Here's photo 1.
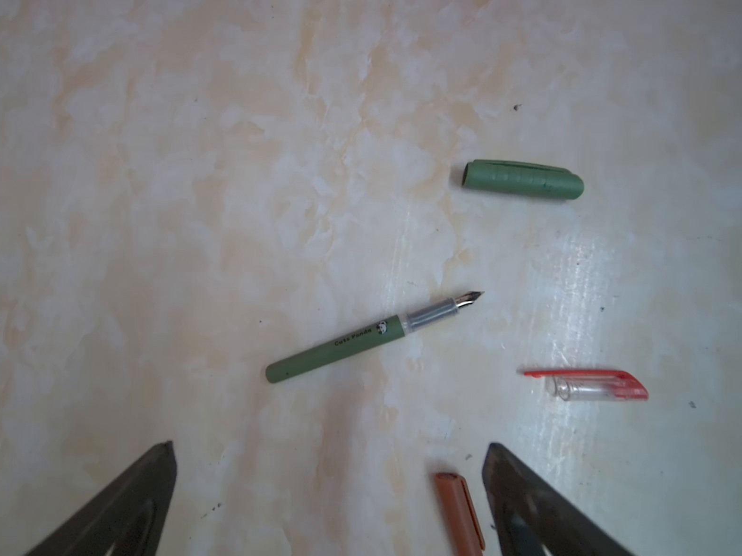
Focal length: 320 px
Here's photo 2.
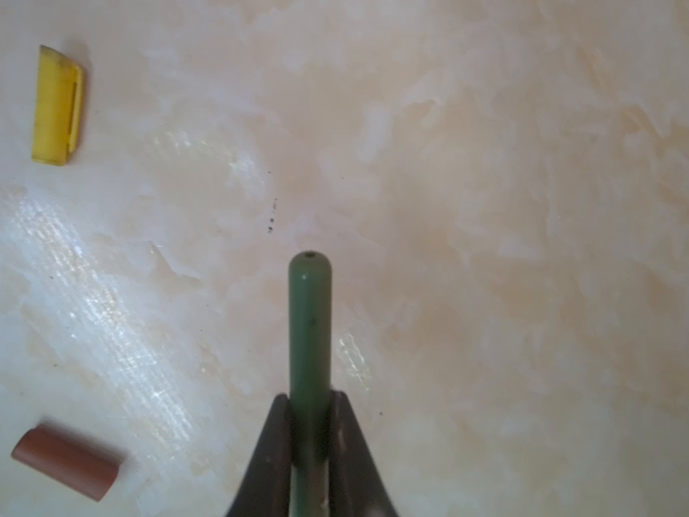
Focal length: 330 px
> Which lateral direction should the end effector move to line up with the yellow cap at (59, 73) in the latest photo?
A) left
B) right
A)
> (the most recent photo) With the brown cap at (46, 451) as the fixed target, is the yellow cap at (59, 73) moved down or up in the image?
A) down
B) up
A)
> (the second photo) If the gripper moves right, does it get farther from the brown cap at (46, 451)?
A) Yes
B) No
A)
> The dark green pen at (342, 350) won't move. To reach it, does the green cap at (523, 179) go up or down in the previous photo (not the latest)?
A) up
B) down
B)
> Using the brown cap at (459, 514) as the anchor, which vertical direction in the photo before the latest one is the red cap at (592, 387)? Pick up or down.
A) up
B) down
A)
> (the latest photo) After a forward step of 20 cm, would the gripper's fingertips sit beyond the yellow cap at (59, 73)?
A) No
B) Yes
B)
